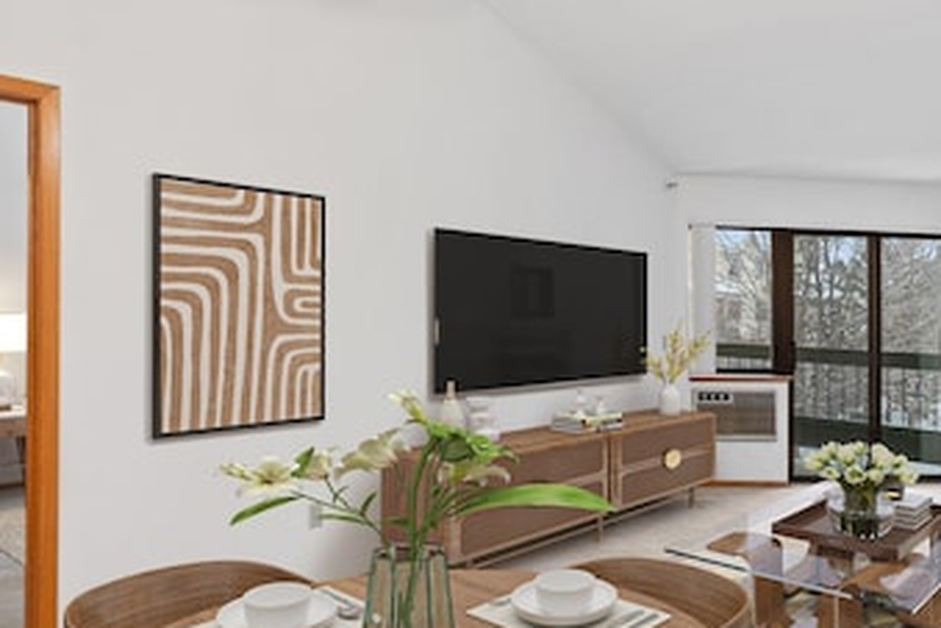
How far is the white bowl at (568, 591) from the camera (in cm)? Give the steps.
Endpoints: (534, 589), (595, 589)
True span ≈ 11.7 cm
Span in pixels = 595 - 534 = 61 px
Focal length ≈ 920 px
Depth = focal length * true span / span in pixels = 920 * 11.7 / 61 = 176.5 cm
